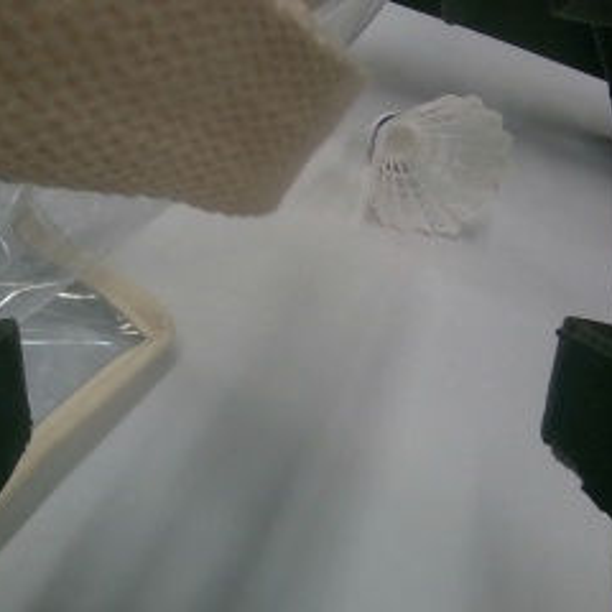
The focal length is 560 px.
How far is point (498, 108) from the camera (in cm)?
40.2
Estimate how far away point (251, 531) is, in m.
0.143
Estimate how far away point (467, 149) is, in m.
0.259
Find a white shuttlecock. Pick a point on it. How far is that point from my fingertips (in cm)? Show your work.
Where the fingertips would meet: pixel (274, 343), depth ≈ 11.4 cm
White shuttlecock: pixel (439, 144), depth ≈ 27.3 cm
Forward = object depth - fingertip depth = 27.3 - 11.4 = 15.9 cm
Right of the fingertips ≈ 9.5 cm
Down from the fingertips ≈ -8.8 cm
Total distance = √(forward² + right² + down²) = √(15.9² + 9.5² + (-8.8)²) = 20.5 cm
